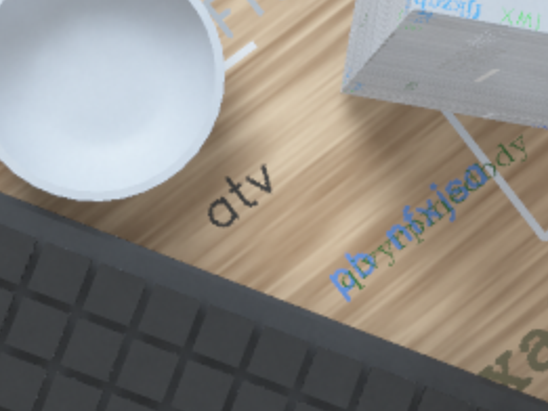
<question>What distance separates the point at (x=108, y=170) from the camera?</question>
<answer>55.8 cm</answer>
<question>depth from camera for the keyboard at pixel (x=82, y=407)</question>
<answer>54.9 cm</answer>
<question>The bowl at pixel (x=95, y=74) is how far from the keyboard at pixel (x=82, y=407)?</question>
<answer>11.0 cm</answer>
<question>In this picture, how far from the camera is the bowl at pixel (x=95, y=74)?</question>
<answer>56.4 cm</answer>
<question>Give me the direct distance from the point at (x=215, y=353) to the point at (x=530, y=179).</question>
<answer>12.3 cm</answer>
